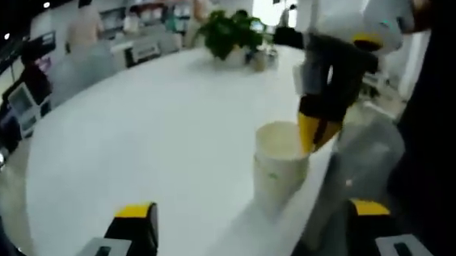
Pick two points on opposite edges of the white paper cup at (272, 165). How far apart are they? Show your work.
Actual size: about 6.3 cm
Edges: (254, 164), (307, 168)
Size in the image = sqrt((307 - 254)^2 + (168 - 164)^2) = 53 px
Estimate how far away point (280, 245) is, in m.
0.211
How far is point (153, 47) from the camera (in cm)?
233.3
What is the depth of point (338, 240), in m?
0.193
